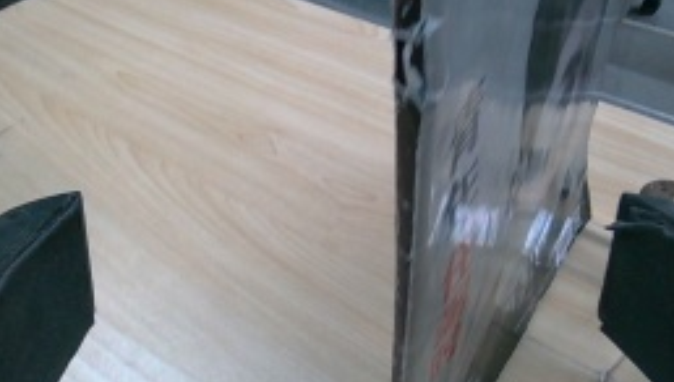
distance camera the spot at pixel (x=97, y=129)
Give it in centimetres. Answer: roughly 38.5 cm
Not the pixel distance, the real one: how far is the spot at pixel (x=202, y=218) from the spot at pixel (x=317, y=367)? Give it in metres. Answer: roughly 0.115 m
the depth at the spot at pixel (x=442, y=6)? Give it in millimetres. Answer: roughly 84 mm
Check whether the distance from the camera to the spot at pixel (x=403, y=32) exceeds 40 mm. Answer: yes
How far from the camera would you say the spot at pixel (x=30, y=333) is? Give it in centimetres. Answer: roughly 7.0 cm
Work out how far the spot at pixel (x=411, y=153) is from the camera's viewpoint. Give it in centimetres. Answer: roughly 9.4 cm
